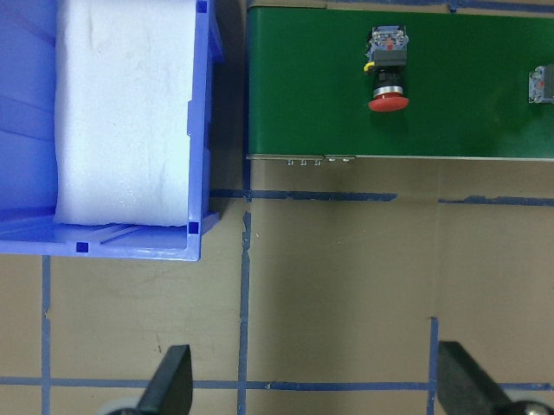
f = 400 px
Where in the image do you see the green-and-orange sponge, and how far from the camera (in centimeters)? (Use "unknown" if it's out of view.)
unknown
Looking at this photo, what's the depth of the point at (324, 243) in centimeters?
around 49.3 cm
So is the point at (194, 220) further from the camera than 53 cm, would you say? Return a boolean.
false
